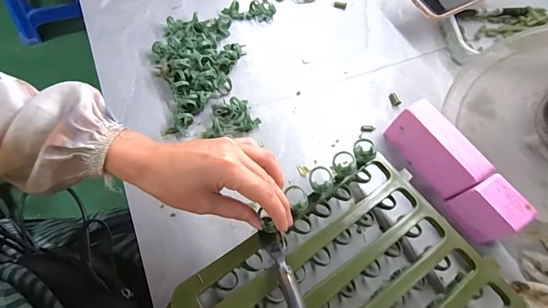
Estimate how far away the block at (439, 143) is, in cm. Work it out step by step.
Edges: (399, 113), (472, 187)
True span: about 12.8 cm
Span in the image = sqrt((472 - 399)^2 + (187 - 113)^2) = 104 px
Focal length: about 350 px
Depth = focal length * true span / span in the image = 350 * 12.8 / 104 = 43.1 cm
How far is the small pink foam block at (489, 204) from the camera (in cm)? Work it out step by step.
Edges: (459, 230), (521, 194)
True span: about 7.9 cm
Span in the image = sqrt((521 - 459)^2 + (230 - 194)^2) = 72 px
Depth = focal length * true span / span in the image = 350 * 7.9 / 72 = 38.4 cm
